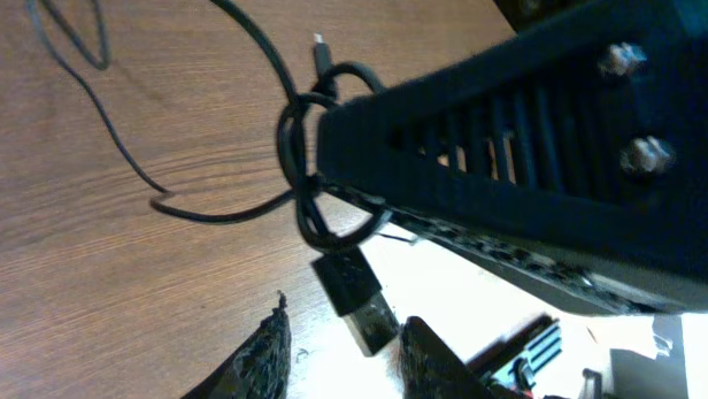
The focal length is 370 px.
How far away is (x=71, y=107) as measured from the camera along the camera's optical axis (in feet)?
0.892

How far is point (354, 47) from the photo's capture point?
0.399m

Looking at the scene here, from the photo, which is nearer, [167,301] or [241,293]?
[167,301]

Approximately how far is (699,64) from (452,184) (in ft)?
0.157

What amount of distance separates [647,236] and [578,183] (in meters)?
0.017

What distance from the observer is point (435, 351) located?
0.244 feet

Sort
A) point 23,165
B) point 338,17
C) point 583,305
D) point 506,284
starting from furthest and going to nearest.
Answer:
point 506,284 > point 338,17 > point 23,165 > point 583,305

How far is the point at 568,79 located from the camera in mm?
79

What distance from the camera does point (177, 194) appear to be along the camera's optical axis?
0.311m

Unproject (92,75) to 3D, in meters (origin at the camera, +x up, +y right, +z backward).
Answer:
(0.093, -0.196, -0.278)

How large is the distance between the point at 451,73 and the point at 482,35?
1.617 feet

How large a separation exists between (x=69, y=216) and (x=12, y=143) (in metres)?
0.060

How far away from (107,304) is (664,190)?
341 millimetres

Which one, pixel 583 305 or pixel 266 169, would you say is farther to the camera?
pixel 266 169

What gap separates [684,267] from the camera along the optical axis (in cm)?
5.8

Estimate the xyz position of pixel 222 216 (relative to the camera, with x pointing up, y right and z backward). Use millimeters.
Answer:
(-15, -116, -330)

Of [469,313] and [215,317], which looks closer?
[215,317]

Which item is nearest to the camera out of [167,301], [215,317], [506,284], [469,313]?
[167,301]

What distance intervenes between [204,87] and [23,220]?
163mm

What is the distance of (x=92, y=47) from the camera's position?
27.7 cm

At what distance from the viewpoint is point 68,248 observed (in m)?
0.272

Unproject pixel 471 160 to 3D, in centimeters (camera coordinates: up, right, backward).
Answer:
(0.8, 2.4, -7.6)

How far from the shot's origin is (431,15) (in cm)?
45.6
